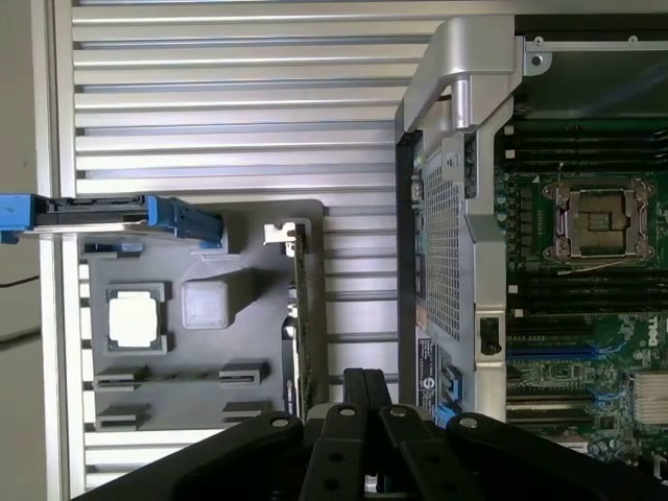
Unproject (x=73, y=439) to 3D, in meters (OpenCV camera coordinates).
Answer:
(-0.248, 0.175, 0.387)

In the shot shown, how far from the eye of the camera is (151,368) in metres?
0.379

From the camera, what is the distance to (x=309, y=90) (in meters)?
0.382

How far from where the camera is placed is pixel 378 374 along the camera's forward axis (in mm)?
158

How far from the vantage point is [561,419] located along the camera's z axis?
36.5 centimetres

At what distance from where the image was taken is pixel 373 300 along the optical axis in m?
0.386

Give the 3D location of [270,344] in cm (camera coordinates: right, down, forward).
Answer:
(-5.9, 8.3, 37.9)

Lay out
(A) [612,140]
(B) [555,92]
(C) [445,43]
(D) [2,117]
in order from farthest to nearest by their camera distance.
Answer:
(D) [2,117] → (A) [612,140] → (B) [555,92] → (C) [445,43]

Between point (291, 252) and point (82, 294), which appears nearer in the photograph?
point (291, 252)

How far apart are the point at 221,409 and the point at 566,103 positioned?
396 mm

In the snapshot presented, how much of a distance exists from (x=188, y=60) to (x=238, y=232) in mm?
168

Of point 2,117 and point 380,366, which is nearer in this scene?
point 380,366

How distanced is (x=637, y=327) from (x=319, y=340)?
0.939 ft

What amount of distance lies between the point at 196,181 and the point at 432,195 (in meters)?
0.218

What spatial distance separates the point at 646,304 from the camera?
36.2 centimetres

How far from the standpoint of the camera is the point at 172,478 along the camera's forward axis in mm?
82

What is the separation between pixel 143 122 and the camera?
1.254 ft

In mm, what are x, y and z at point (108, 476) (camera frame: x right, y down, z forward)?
(-216, 211, 389)

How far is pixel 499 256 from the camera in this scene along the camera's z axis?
214 millimetres

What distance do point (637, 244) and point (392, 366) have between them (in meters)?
0.242

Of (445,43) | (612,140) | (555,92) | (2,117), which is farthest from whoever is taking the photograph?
(2,117)

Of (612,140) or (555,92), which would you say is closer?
(555,92)
